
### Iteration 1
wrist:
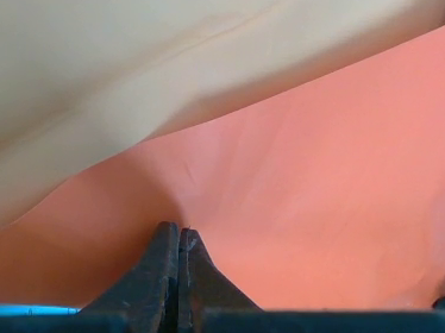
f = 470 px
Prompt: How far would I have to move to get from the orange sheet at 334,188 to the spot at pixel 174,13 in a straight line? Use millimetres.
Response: 100 millimeters

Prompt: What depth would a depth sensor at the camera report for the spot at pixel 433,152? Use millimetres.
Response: 226 millimeters


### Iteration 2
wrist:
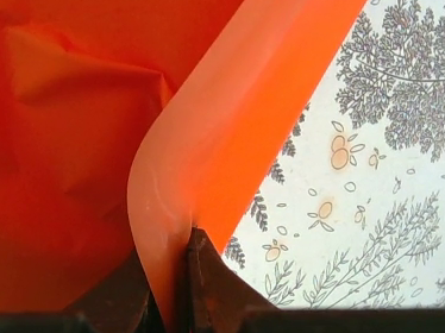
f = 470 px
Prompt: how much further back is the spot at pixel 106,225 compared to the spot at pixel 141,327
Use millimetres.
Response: 75 millimeters

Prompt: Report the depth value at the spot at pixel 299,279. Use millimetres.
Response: 220 millimeters

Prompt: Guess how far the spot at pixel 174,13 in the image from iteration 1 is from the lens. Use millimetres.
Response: 127 millimeters


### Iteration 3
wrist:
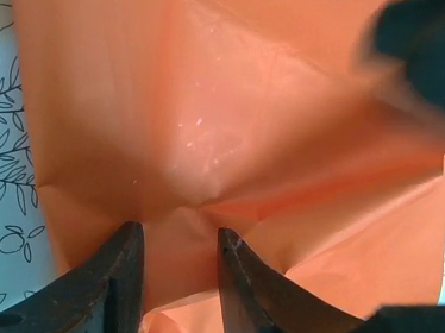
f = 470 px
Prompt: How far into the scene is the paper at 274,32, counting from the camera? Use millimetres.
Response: 154 millimeters

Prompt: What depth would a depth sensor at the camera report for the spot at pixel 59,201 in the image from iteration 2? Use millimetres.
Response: 139 millimeters

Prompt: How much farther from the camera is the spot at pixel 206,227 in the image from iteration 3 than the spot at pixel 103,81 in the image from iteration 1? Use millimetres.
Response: 35 millimeters

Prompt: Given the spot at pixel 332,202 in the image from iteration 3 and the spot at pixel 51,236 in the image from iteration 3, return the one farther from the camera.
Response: The spot at pixel 332,202 in the image from iteration 3

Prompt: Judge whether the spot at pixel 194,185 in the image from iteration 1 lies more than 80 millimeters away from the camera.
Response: Yes

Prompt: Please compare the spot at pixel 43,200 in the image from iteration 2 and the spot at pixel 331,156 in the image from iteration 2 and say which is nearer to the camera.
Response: The spot at pixel 43,200 in the image from iteration 2

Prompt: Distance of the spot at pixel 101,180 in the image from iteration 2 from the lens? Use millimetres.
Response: 142 millimeters

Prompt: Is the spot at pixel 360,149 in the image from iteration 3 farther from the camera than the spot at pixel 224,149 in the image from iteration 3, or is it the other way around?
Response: The spot at pixel 360,149 in the image from iteration 3

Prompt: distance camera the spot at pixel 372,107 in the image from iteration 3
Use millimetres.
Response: 185 millimeters

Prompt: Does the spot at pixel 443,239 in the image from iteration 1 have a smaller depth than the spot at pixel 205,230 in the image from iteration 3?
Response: No

